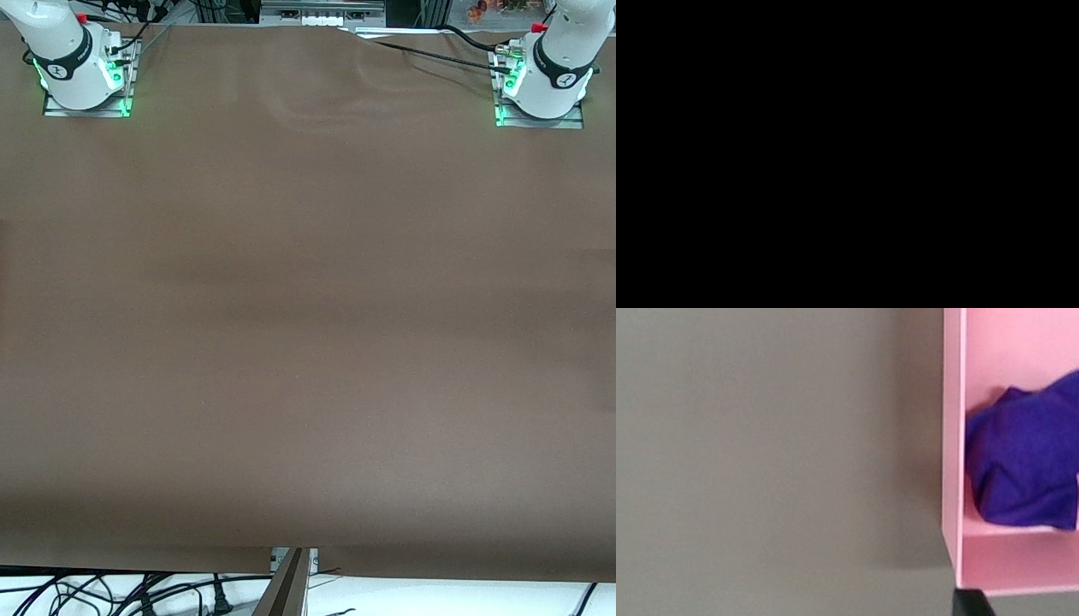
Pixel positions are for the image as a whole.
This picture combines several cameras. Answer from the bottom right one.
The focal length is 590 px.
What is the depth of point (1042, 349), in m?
0.594
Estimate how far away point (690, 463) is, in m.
0.606
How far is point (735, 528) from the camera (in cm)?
62.4
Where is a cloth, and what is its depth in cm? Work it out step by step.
Pixel: (1042, 446)
Edge pixels: (1043, 389), (1043, 525)
Size in the image = 525 − 389 = 136 px
True size ≈ 14.4 cm
Depth = focal length × true size ÷ size in the image = 590 × 14.4 ÷ 136 = 62.5 cm
